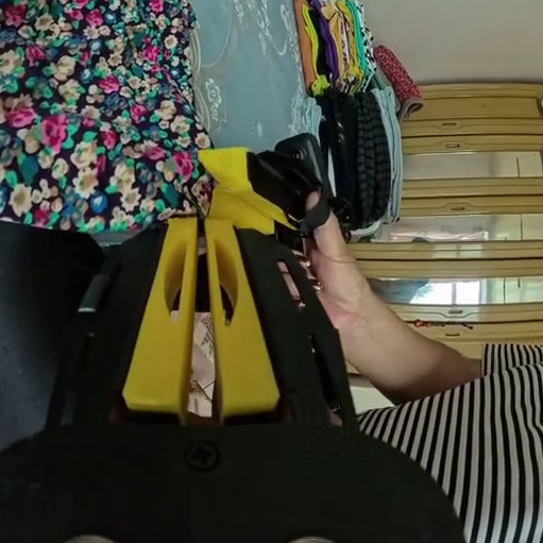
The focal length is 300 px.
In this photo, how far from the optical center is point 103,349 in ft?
0.221

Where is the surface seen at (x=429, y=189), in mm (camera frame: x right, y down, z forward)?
(953, -444, 1636)

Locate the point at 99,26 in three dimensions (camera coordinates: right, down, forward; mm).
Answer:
(-110, -167, 136)

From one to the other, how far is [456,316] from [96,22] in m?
1.998

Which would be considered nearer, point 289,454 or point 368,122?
point 289,454

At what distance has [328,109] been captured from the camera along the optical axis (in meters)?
0.832

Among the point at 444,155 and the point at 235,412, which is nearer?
the point at 235,412

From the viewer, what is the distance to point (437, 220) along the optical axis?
1649mm

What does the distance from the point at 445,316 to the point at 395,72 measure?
1.337 meters

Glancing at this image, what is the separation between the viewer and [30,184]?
0.106m

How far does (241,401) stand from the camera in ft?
0.220

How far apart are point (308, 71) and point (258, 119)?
0.532 m

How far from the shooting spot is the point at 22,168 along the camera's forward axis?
0.100 metres

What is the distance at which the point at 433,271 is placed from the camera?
1688 mm

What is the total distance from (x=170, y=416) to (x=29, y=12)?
20.1cm

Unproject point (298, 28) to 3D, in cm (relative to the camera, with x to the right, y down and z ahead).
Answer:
(13.5, -81.5, 82.0)

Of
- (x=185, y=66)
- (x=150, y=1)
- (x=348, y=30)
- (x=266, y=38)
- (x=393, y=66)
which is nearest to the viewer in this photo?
(x=150, y=1)

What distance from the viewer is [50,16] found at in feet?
0.325

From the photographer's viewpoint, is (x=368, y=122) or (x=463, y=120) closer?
(x=368, y=122)

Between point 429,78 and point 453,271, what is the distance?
1.158m

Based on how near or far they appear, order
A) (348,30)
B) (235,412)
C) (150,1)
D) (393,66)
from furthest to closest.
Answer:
(393,66), (348,30), (150,1), (235,412)

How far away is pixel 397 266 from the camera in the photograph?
1.756 m

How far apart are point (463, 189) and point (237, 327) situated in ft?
6.393
